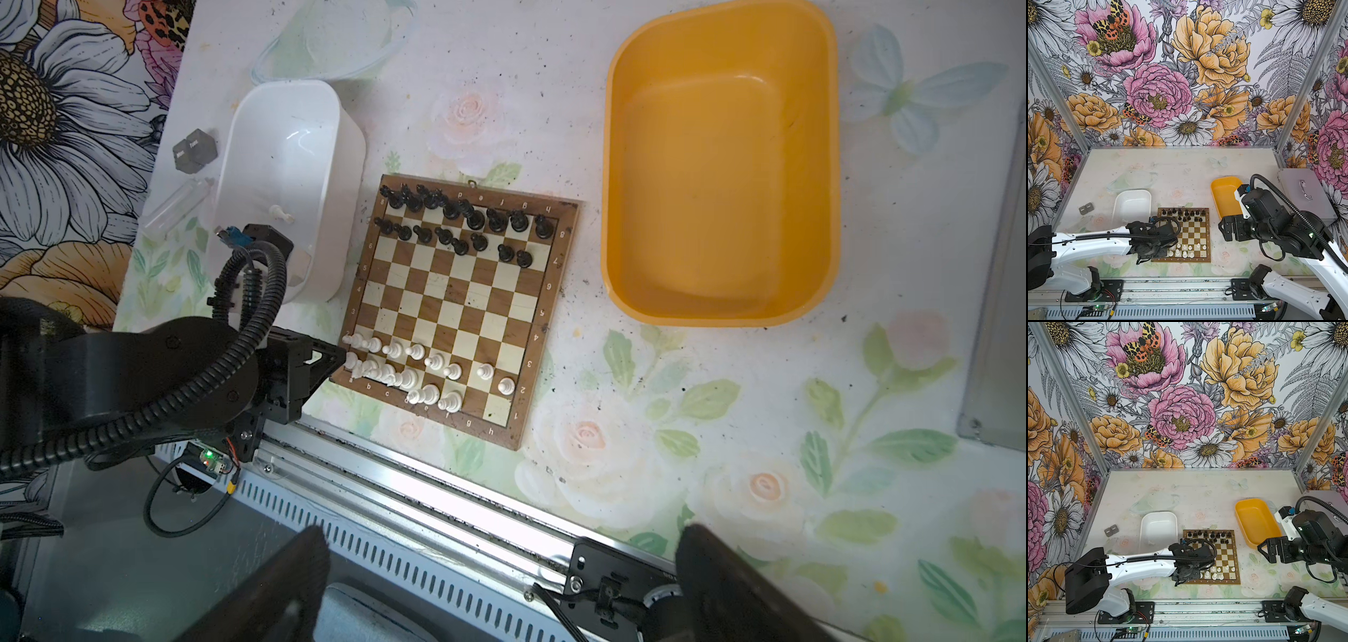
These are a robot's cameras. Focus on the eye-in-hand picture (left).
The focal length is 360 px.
**Question:** lateral offset of the board at x=461, y=312 from the gripper fingers? A rough figure will do.
**Answer:** Left 4 centimetres.

**Question:** Relative to where the hand is now, is the yellow tray at x=610, y=167 left or right?
**Answer:** Right.

**Question:** Determine, in the wrist camera frame, whether the TCP must shift up or down to point straight at the yellow tray at x=610, y=167.
**Answer:** Up.

**Question:** how far till the fingertips are even with the board at x=461, y=312
A rough figure will do.
**Answer:** About 30 centimetres.

**Question:** Camera-to-yellow tray at x=610, y=167 range? A rough figure will do.
**Answer:** About 31 centimetres.

